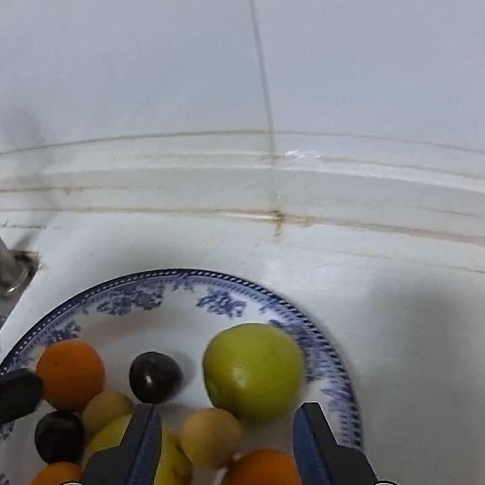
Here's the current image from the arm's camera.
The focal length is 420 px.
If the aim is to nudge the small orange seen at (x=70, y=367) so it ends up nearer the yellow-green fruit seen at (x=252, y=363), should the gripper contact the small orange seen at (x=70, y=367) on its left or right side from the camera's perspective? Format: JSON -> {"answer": "left"}
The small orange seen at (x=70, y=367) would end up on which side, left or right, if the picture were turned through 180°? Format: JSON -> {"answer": "right"}
